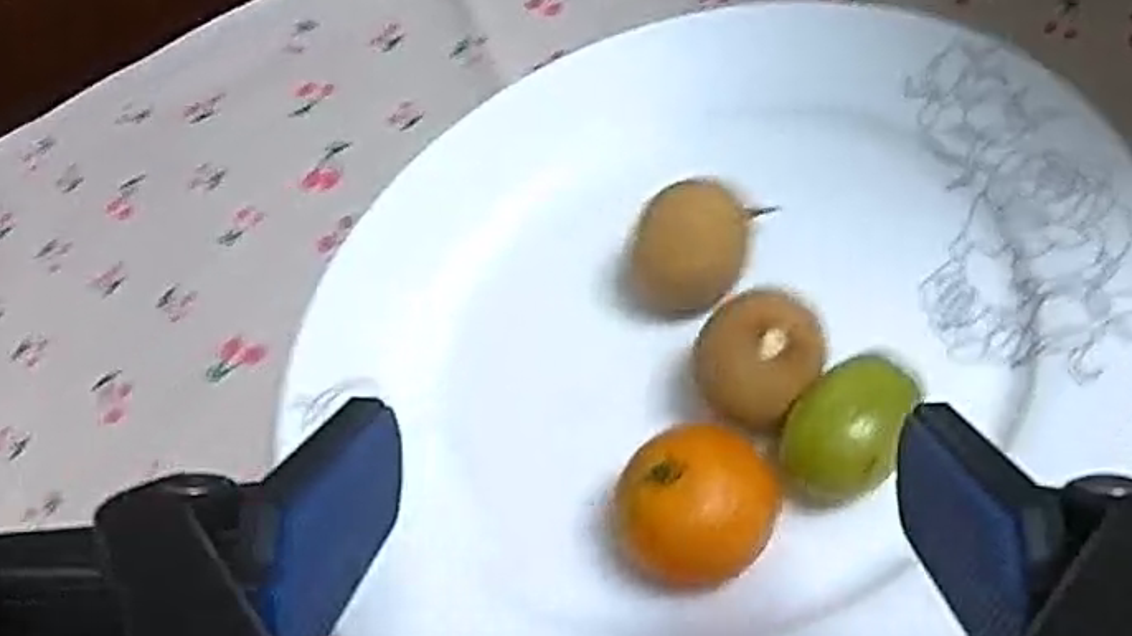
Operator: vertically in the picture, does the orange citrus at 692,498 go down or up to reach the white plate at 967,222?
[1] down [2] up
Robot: 2
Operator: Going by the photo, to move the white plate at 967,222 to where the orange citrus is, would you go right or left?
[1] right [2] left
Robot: 2
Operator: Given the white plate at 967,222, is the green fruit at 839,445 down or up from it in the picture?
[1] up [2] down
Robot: 2
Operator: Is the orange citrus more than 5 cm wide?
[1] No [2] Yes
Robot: 1
